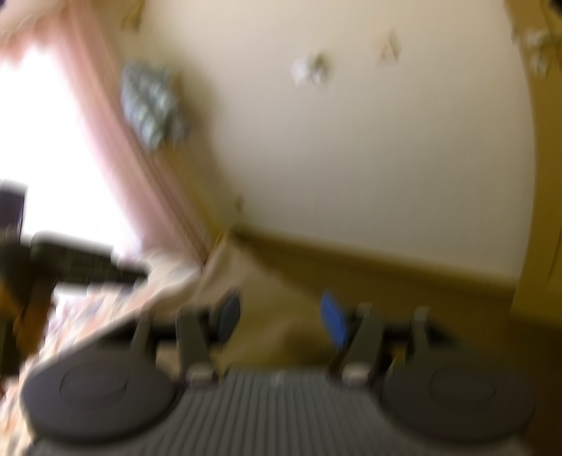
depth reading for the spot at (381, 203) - 1.3 m
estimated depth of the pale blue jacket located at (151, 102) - 1.4 m
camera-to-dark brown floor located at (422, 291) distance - 1.2 m
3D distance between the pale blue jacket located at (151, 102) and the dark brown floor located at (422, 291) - 2.0 m
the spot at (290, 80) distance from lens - 1.2 m
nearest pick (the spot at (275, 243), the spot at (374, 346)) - The spot at (374, 346)
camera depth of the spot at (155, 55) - 1.6 m
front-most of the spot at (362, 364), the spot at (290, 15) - The spot at (362, 364)
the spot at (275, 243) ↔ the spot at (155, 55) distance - 1.9 m
